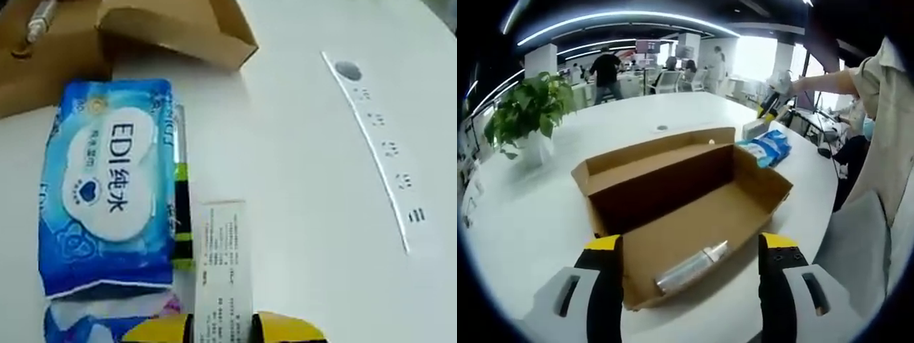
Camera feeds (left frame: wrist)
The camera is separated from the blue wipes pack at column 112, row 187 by 7.5 inches.
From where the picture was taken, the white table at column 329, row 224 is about 9.2 inches away.
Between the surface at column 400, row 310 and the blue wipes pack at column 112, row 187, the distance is 10.8 inches.
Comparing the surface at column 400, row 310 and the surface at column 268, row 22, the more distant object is the surface at column 268, row 22.
